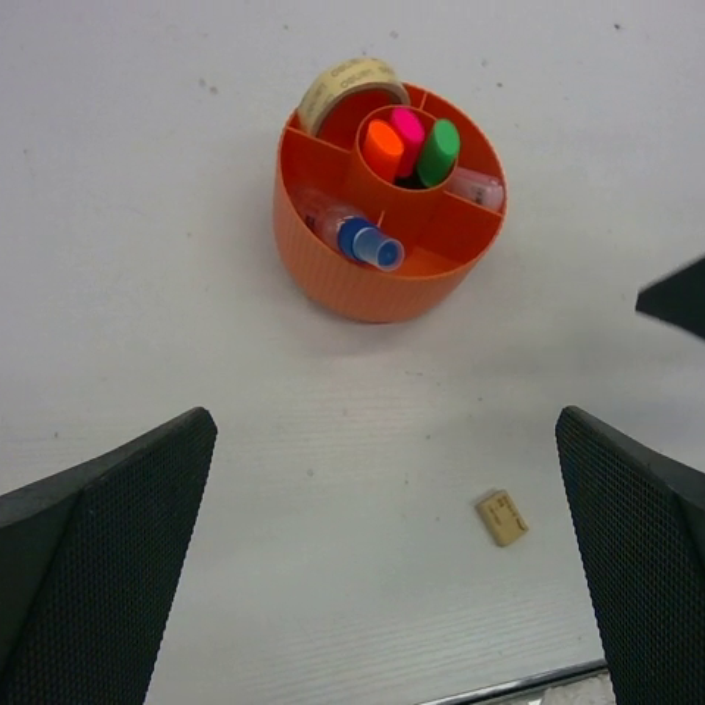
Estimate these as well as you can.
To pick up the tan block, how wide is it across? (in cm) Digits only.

2.5

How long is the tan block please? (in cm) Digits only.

3.6

